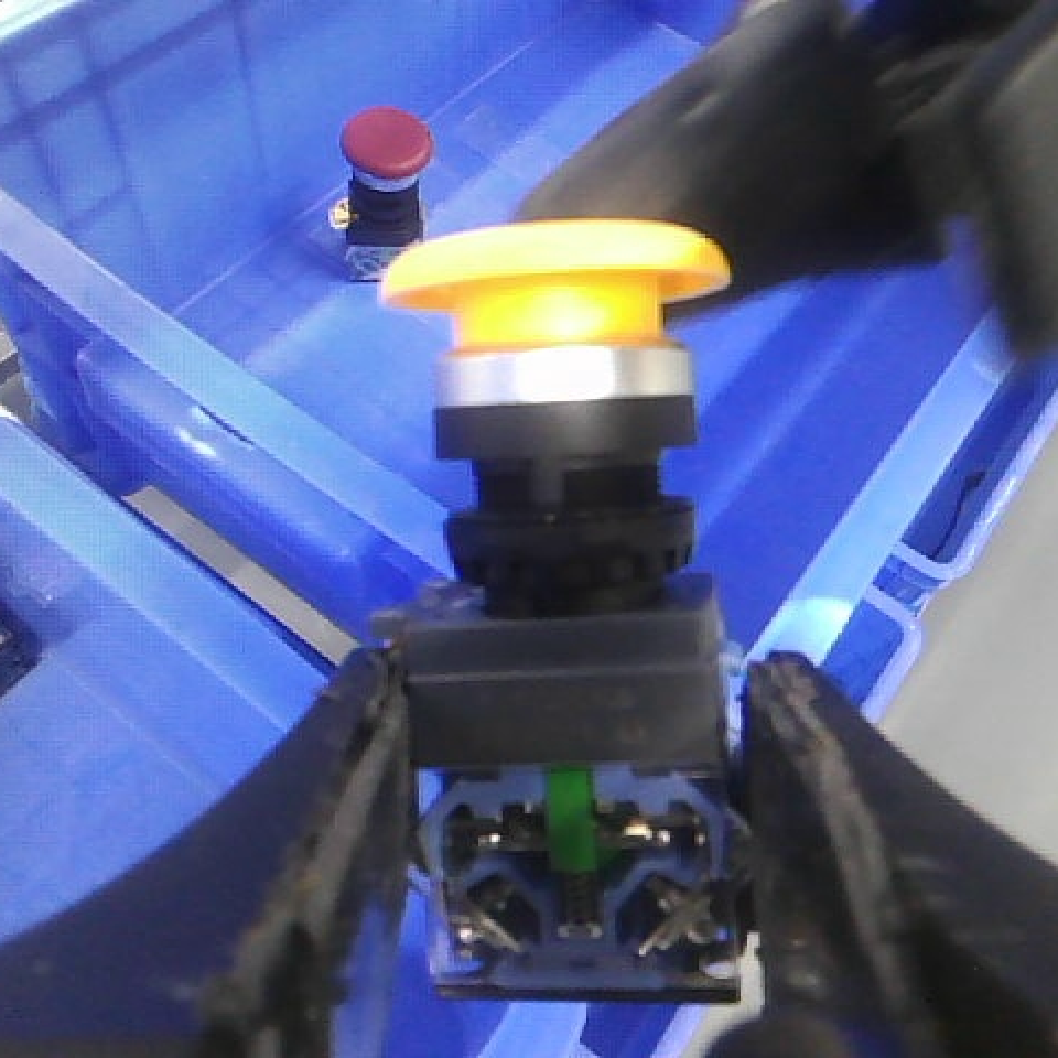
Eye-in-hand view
Question: Give the true size of the yellow button near (536, 285) along its longest axis. [centimetres] Use a full sentence.
Answer: Physically, the yellow button near (536, 285) is about 3.7 centimeters in length.

Question: I need to know which of the yellow button near (536, 285) and the red button near (384, 142) is farther from the camera. Use a full sentence.
Answer: As for the yellow button near (536, 285) and the red button near (384, 142), the farther away is the red button.

Question: Tell me if the red button near (384, 142) would slide into a 6 centimeters opening without touching the sides.
Answer: Yes

Question: Planning a pinch grasp on the yellow button near (536, 285): how wide is it in centimetres? Use a full sentence.
Answer: A grasp on the yellow button near (536, 285) requires a jaw opening of about 1.2 centimeters.

